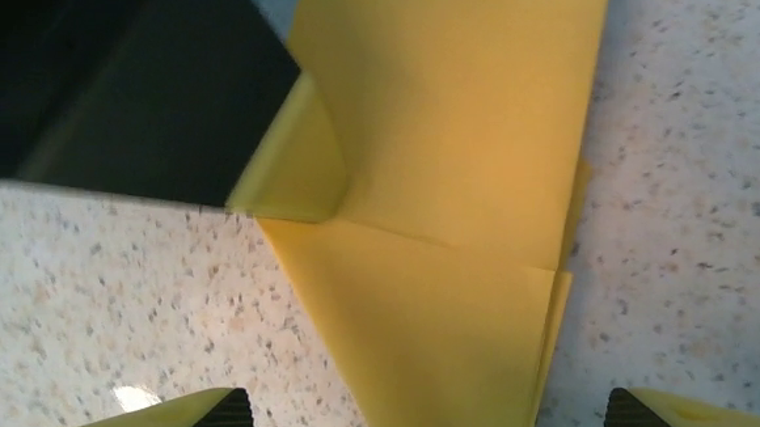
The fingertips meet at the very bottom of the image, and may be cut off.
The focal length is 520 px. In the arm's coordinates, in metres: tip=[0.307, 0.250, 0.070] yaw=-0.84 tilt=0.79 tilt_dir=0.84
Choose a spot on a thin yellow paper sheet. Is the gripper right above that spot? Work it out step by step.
Thin yellow paper sheet: at (450, 60)
Going straight down, the gripper lands at: (450, 407)
Offset right in the picture: about 0.003 m
Offset up in the picture: about 0.107 m
Picture right, in the arm's axes = (cos(yaw), sin(yaw)) = (cos(-0.84), sin(-0.84)) = (0.667, -0.745)
Picture up, in the arm's axes = (-sin(yaw), cos(yaw)) = (0.745, 0.667)
Move = offset right * picture right + offset up * picture up = 0.003 * (0.667, -0.745) + 0.107 * (0.745, 0.667) = (0.082, 0.069) m
New position = tip + move = (0.307, 0.250) + (0.082, 0.069) = (0.389, 0.319) m
Length of the move = sqrt(0.082^2 + 0.069^2) = 0.107 m
Lined up (within 0.02 m)? 0.107 >= 0.02, so no
